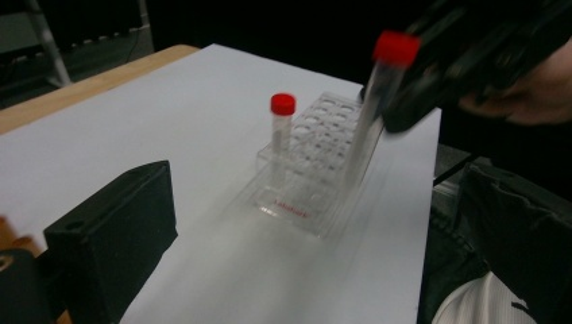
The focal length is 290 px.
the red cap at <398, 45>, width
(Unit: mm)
21 millimeters
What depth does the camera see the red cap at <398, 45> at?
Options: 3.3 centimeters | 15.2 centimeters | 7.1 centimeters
15.2 centimeters
